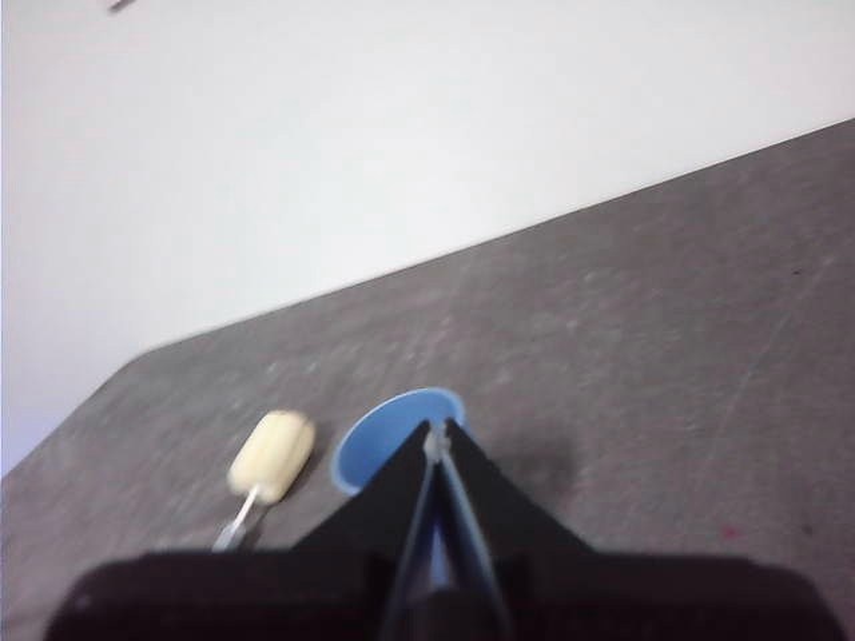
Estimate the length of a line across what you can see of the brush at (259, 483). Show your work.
Physical size ≈ 5.0 cm
Endpoints: (232, 465), (281, 497)
Size in the image = √((281 − 232)² + (497 − 465)²) = 59 px
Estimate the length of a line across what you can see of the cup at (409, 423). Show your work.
Physical size ≈ 8.5 cm
Endpoints: (330, 470), (457, 396)
Size in the image = √((457 − 330)² + (470 − 396)²) = 147 px
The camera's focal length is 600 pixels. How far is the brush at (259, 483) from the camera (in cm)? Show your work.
Depth = focal length × physical size / size in the image = 600 × 5.0 / 59 = 50.8 cm
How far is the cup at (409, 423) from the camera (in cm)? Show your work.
Depth = focal length × physical size / size in the image = 600 × 8.5 / 147 = 34.7 cm
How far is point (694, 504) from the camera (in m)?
0.35
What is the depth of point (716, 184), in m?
0.66
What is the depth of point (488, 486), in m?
0.10
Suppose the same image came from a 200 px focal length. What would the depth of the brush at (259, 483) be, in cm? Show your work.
Depth = focal length × physical size / size in the image = 200 × 5.0 / 59 = 16.9 cm
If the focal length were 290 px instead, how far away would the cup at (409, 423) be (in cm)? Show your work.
Depth = focal length × physical size / size in the image = 290 × 8.5 / 147 = 16.8 cm
